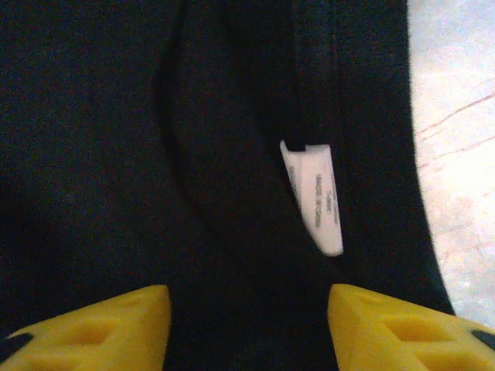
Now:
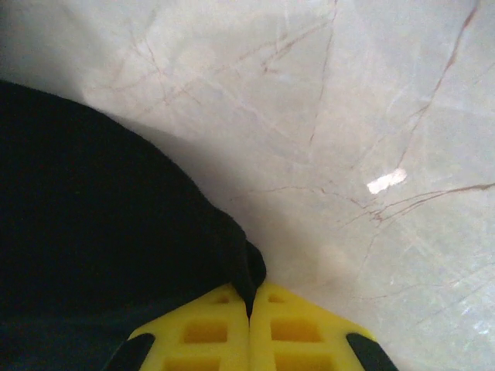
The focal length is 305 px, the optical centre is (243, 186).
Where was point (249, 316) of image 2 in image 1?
on the gripper
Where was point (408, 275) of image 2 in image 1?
out of view
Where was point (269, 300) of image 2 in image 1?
on the gripper
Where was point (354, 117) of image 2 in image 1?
out of view
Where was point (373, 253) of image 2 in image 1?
out of view
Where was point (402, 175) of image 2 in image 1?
out of view
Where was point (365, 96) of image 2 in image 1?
out of view
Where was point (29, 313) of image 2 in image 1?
out of view
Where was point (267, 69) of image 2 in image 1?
out of view
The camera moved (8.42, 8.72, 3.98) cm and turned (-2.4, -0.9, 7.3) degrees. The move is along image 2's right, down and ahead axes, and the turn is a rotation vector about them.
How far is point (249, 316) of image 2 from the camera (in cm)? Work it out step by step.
In image 1: it moves with the camera, so can't triangulate
Depth by eye ~ 7.1 cm
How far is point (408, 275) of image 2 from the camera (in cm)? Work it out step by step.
In image 1: out of view, so can't triangulate
Depth by eye ~ 9.2 cm
